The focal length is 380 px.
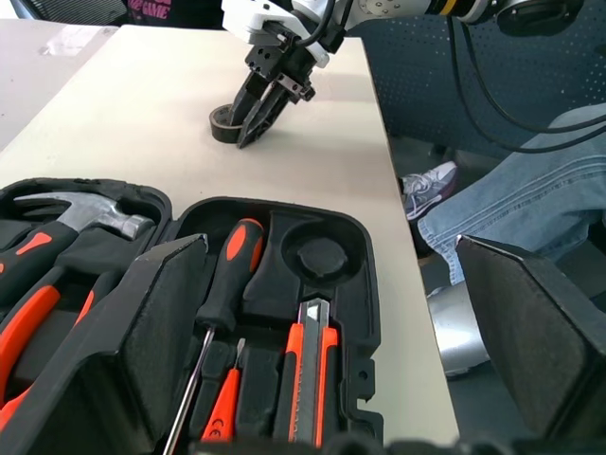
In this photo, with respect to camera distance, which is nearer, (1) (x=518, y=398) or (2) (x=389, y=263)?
(1) (x=518, y=398)

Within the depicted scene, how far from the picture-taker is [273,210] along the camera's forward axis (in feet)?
0.912

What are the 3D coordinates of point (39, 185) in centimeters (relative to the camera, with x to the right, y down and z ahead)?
(-20.1, -3.3, 28.2)

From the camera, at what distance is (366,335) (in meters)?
0.213

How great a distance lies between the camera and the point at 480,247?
0.304 feet

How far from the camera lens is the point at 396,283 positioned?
0.865ft

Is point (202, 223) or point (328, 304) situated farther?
point (202, 223)

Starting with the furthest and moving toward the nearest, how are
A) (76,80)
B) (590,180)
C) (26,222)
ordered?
(590,180), (76,80), (26,222)

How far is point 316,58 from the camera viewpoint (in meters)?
0.323

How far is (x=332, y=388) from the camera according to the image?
7.58 inches

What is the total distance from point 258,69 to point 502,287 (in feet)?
1.007

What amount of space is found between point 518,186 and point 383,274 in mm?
553

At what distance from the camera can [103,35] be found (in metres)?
0.536

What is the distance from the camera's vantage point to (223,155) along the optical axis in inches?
13.96

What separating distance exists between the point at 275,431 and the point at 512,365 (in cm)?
13.3

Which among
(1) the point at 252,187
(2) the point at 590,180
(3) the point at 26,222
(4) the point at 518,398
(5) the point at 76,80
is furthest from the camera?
(2) the point at 590,180

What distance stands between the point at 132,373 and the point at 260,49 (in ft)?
1.046

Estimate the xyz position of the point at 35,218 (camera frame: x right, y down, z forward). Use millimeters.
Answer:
(-200, -8, 277)

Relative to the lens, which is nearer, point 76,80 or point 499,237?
point 76,80

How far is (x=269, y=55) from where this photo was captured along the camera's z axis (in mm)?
326

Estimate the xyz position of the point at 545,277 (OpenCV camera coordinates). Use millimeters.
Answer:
(46, 9, 71)

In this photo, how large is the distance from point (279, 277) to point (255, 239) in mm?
37

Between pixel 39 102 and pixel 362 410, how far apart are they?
1.492 feet
